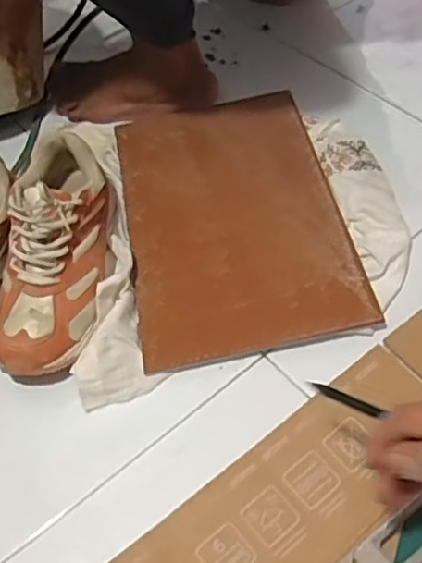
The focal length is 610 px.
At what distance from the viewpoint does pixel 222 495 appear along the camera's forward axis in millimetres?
540

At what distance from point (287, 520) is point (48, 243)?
1.171 feet

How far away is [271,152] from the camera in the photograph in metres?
0.785

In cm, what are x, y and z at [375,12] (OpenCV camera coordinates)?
(27.1, -43.9, 101.9)

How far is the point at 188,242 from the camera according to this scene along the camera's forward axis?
72.5 cm

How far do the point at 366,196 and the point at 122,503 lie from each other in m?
0.443

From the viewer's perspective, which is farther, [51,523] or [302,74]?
[302,74]

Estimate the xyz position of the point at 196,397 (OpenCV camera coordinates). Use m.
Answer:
(-0.014, 0.121, 0.625)

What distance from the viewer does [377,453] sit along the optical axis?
0.393 metres

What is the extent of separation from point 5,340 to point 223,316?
0.218 m

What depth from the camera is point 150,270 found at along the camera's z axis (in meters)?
0.704

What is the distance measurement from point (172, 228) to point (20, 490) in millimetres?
334

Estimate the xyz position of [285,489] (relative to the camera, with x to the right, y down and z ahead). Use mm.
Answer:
(67, 188, 541)

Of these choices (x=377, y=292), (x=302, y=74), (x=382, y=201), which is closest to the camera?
(x=377, y=292)

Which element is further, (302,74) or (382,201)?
(302,74)

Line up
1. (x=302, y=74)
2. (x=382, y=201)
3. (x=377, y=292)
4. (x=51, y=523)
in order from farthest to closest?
(x=302, y=74) > (x=382, y=201) > (x=377, y=292) > (x=51, y=523)

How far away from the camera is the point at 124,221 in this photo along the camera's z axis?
2.477ft

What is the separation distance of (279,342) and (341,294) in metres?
0.084

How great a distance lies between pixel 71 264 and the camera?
64.4cm

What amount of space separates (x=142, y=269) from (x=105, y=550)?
303 millimetres

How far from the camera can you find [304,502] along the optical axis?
535mm

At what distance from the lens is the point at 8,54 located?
807mm
